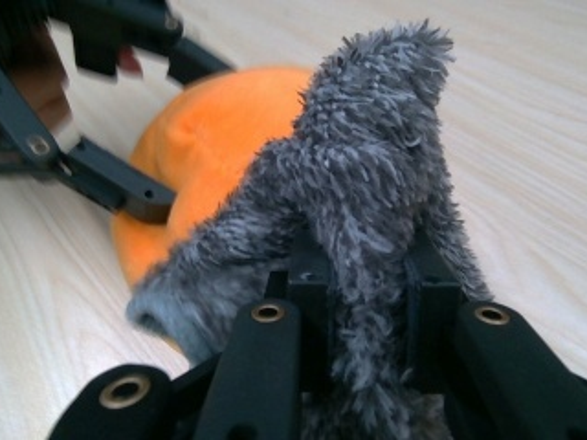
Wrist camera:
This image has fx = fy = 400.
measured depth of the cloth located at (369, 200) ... 80mm
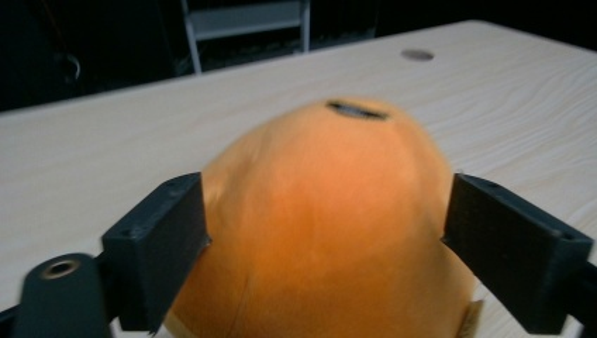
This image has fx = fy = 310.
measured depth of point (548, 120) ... 324mm
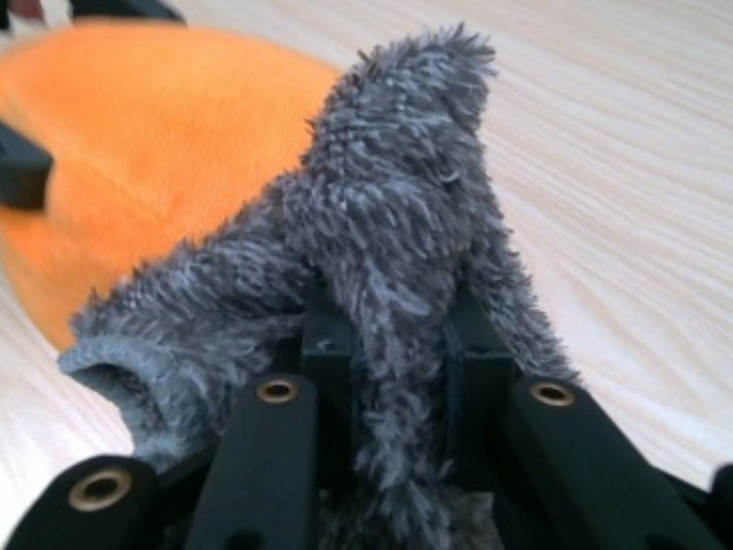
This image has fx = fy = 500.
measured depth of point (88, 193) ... 115mm
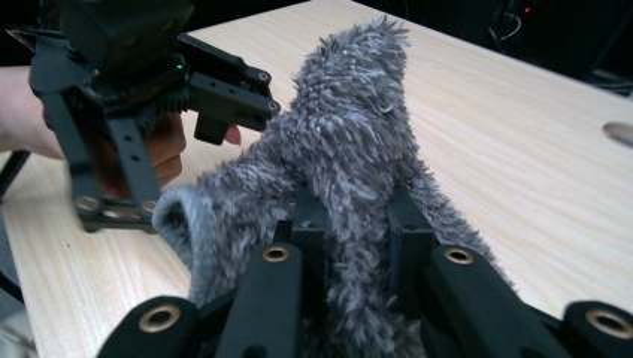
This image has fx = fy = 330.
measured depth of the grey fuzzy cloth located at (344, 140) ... 85mm
